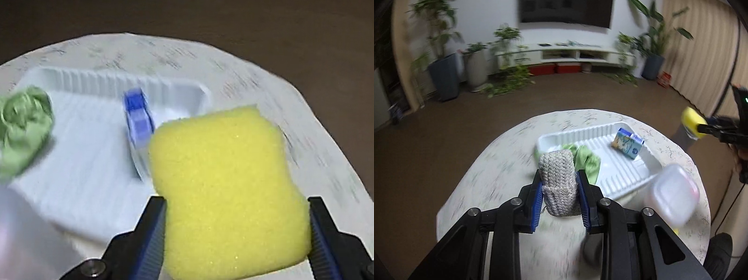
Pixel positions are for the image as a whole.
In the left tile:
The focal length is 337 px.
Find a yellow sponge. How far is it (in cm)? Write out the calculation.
Location: (228, 195)
Opposite edges: (166, 205), (295, 184)
Span in pixels = √((295 - 166)² + (205 - 184)²) = 131 px
Physical span ≈ 4.6 cm
Distance = focal length · physical span / span in pixels = 337 · 4.6 / 131 = 11.8 cm
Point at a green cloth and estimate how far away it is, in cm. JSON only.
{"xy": [23, 124], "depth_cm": 31.4}
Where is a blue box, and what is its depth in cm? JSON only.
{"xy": [139, 118], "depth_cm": 30.8}
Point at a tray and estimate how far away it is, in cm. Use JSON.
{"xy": [91, 173], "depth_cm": 33.3}
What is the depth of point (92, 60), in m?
0.47
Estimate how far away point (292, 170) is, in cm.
32.9
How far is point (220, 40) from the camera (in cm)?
130.1
